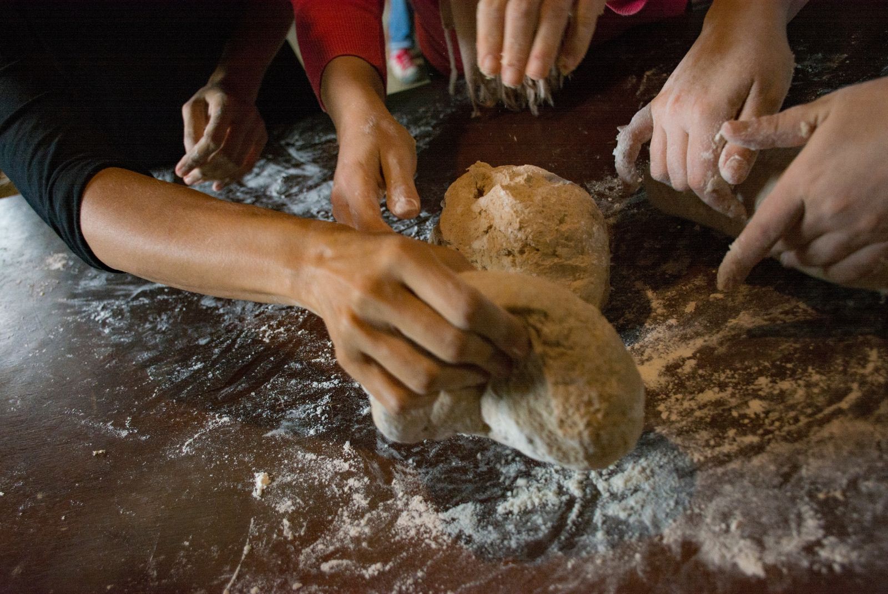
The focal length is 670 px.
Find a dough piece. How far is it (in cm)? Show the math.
Location: (544, 388)
Edges: (373, 412), (637, 370)
Apparent size = √((637 - 373)² + (412 - 370)²) = 267 px
Physical size ≈ 18.5 cm
Depth = focal length · physical size / apparent size = 670 · 18.5 / 267 = 46.4 cm
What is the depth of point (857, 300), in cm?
55.7
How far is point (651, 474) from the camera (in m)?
0.51
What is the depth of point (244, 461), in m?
0.64
